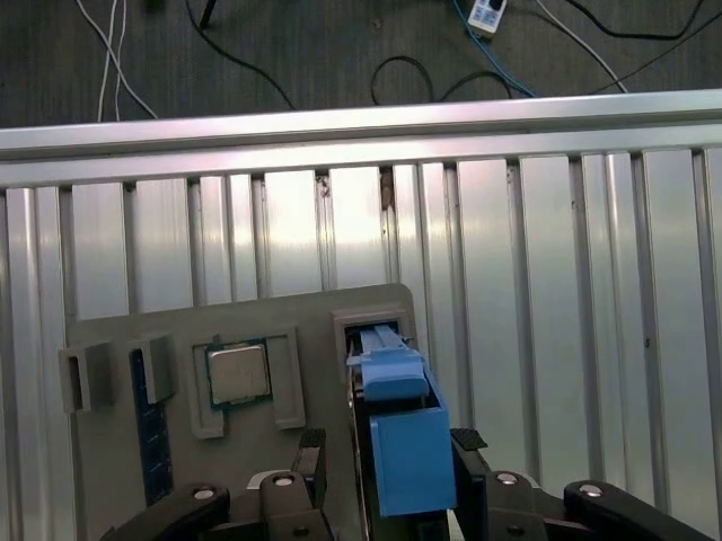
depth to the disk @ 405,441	11.7 cm
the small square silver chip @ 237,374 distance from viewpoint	25.7 cm
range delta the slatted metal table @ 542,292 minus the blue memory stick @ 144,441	4.0 cm
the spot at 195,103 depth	112.1 cm
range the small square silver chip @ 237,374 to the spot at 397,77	105.1 cm
